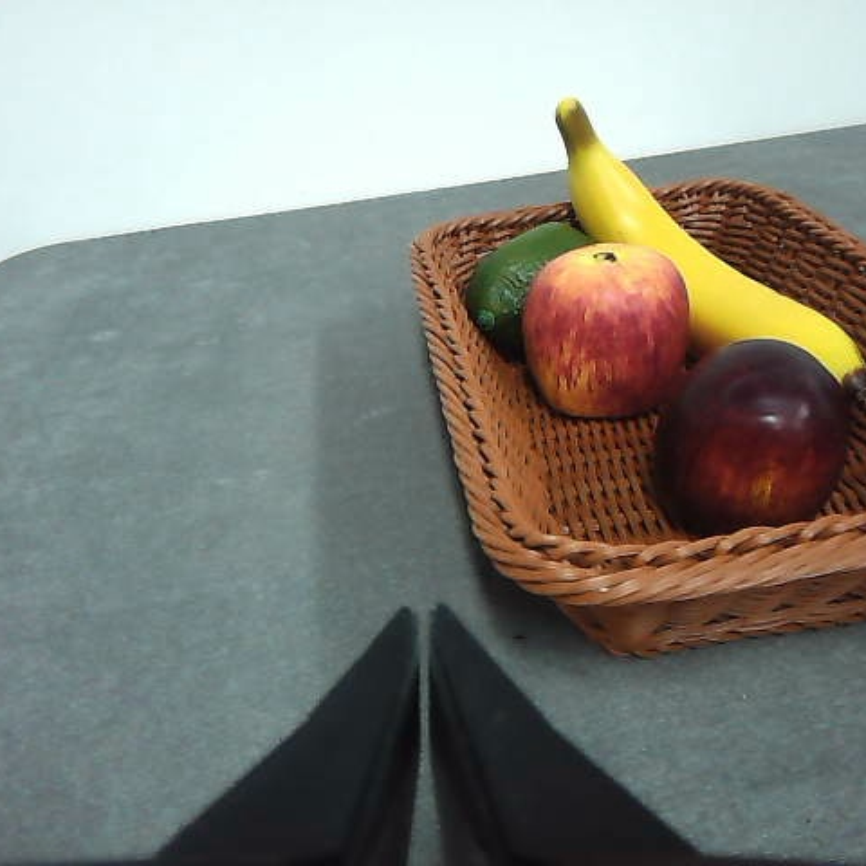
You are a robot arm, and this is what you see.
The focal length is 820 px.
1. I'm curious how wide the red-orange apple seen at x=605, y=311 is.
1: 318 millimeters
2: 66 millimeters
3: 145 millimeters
2
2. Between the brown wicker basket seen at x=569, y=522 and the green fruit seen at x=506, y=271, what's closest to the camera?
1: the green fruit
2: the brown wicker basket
2
